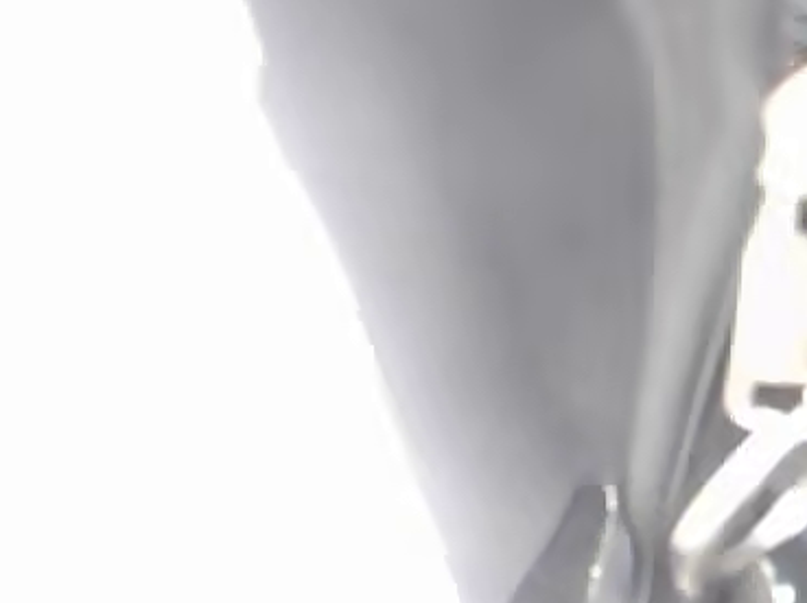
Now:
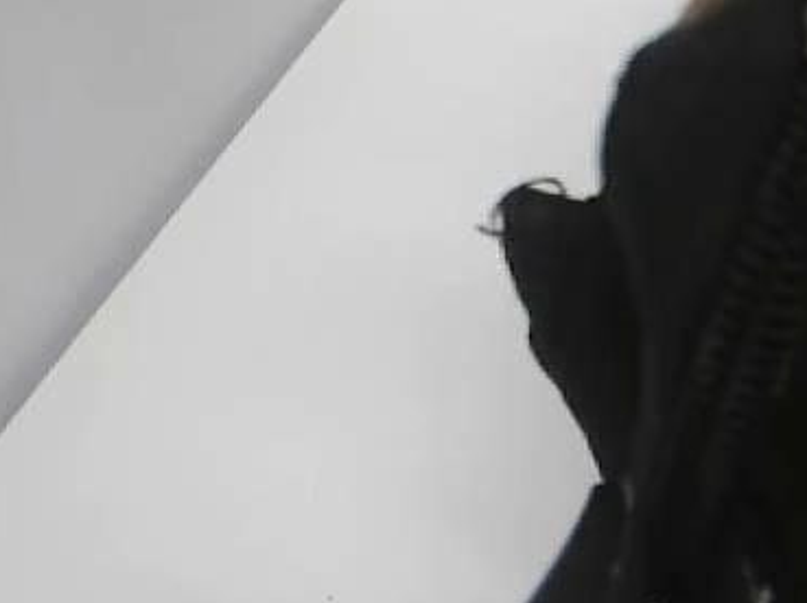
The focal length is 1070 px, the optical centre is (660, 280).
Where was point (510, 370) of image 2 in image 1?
out of view
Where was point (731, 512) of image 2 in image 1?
on the gripper
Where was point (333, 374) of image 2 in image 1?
out of view
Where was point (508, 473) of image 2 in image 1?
out of view
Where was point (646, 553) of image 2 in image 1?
on the gripper
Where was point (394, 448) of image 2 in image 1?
out of view
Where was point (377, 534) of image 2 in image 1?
out of view
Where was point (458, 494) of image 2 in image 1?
out of view
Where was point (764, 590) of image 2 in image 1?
on the gripper
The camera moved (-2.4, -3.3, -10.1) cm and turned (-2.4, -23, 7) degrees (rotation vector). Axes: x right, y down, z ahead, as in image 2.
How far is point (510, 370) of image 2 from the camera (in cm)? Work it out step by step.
In image 1: out of view, so can't triangulate
Depth by eye ≈ 31.9 cm
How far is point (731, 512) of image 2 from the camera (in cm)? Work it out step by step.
In image 1: it moves with the camera, so can't triangulate
Depth by eye ≈ 9.7 cm
